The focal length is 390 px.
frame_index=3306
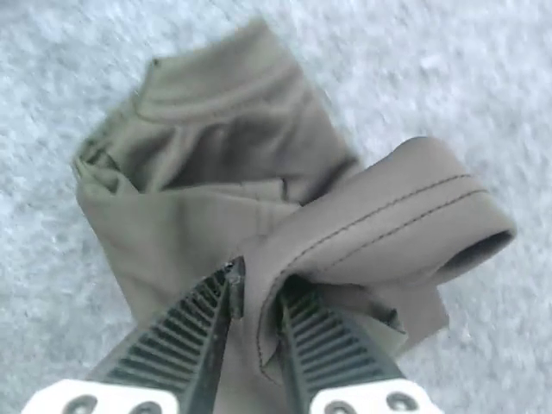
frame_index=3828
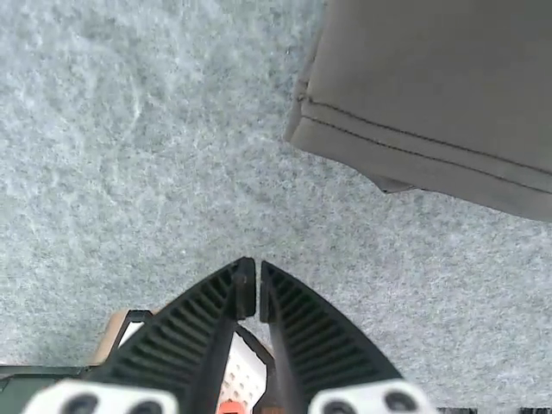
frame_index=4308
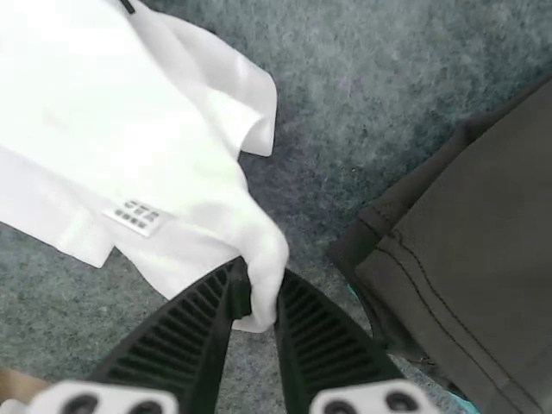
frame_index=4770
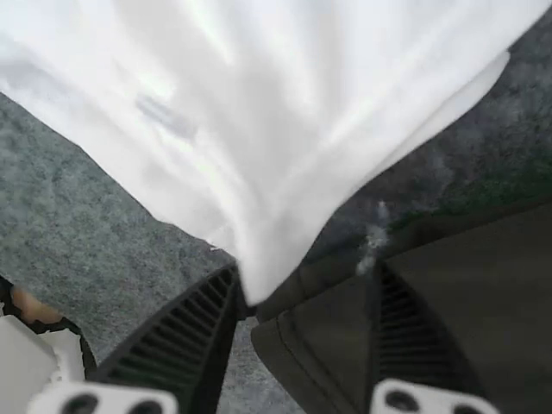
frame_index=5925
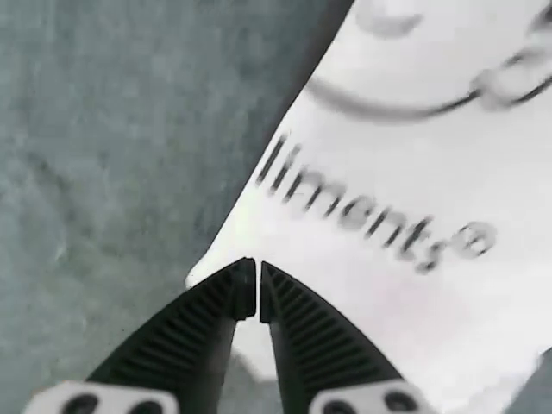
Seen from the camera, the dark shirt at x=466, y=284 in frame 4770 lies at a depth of 14 centimetres.
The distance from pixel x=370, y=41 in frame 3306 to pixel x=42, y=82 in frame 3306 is 15 centimetres.
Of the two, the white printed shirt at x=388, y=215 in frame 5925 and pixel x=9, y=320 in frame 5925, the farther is pixel x=9, y=320 in frame 5925.
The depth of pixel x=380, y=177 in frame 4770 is 16 centimetres.
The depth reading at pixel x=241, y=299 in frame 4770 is 12 centimetres.
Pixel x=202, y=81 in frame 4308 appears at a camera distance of 14 centimetres.
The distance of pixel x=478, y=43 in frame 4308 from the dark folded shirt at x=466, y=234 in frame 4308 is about 9 centimetres.
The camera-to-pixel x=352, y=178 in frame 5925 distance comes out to 15 centimetres.
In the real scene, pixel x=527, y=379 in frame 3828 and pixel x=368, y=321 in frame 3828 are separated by 13 centimetres, point to point.
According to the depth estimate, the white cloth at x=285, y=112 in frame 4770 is 14 centimetres from the camera.
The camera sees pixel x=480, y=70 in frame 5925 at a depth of 13 centimetres.
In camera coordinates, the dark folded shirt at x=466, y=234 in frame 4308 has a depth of 14 centimetres.
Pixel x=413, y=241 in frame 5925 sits 15 centimetres from the camera.
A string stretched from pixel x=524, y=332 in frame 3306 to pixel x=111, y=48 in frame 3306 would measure 26 centimetres.
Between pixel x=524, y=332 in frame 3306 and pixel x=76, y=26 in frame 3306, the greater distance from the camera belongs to pixel x=524, y=332 in frame 3306.
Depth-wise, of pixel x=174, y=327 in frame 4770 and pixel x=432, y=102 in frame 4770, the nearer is pixel x=174, y=327 in frame 4770.
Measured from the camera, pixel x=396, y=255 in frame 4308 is 13 centimetres away.
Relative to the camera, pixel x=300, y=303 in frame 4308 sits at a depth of 11 centimetres.
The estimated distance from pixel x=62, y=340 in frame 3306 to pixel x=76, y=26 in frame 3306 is 15 centimetres.
